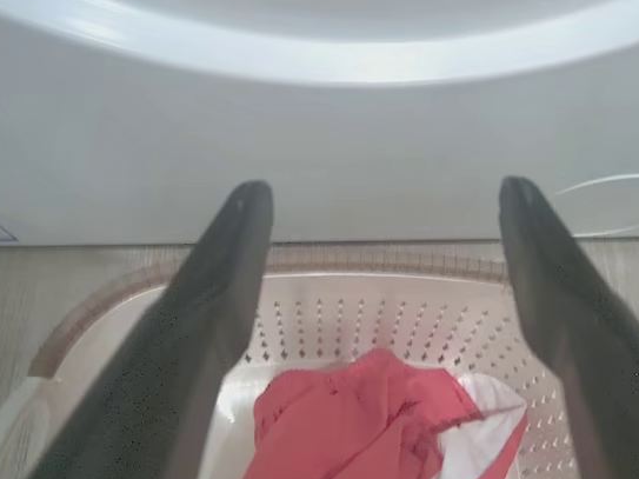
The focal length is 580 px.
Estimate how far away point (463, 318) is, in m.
0.371
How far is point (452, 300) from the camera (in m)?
0.357
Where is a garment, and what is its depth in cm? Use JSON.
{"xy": [347, 459], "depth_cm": 32.3}
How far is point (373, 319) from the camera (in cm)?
37.9
